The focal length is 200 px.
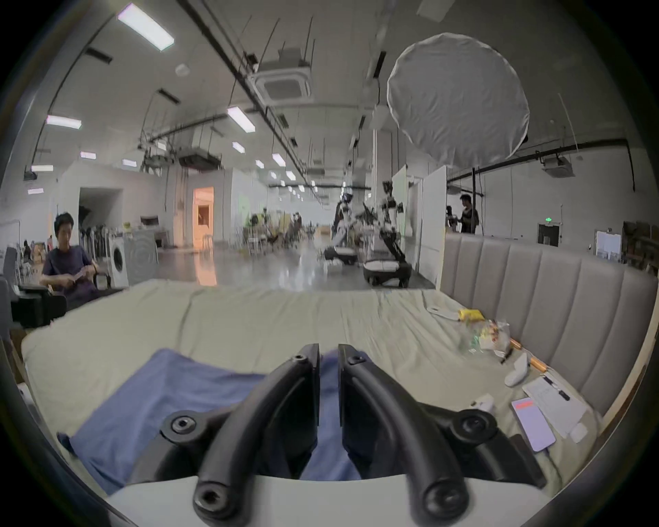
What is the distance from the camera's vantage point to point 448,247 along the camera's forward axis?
96.7cm

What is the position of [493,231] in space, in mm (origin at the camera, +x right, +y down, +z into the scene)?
(6548, -1301, 5961)

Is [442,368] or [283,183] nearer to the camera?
[442,368]

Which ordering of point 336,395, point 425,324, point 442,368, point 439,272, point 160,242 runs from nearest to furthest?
1. point 336,395
2. point 442,368
3. point 425,324
4. point 439,272
5. point 160,242

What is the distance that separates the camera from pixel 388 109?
319.0 cm

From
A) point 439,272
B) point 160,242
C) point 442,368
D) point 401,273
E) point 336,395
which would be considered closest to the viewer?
point 336,395

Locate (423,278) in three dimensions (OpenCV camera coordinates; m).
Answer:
(1.619, 0.247, 3.127)

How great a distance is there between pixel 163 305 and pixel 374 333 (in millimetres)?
943

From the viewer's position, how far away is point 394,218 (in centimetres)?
254.7

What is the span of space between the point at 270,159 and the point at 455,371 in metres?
8.395

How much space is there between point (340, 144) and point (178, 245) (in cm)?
746.4

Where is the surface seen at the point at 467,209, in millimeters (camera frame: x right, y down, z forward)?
(2865, -1121, 3290)

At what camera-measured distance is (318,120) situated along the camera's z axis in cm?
578.3

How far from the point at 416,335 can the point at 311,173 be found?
7.899 metres

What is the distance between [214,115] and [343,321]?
6.398 m

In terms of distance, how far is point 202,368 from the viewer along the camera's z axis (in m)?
0.386

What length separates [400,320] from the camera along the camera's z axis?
2.367 feet

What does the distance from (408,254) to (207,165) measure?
726.6 centimetres

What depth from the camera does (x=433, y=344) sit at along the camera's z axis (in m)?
0.539

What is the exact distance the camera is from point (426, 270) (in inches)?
117.82

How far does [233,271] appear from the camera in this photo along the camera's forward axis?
3569mm

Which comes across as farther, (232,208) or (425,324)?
(232,208)

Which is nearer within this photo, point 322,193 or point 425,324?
point 425,324
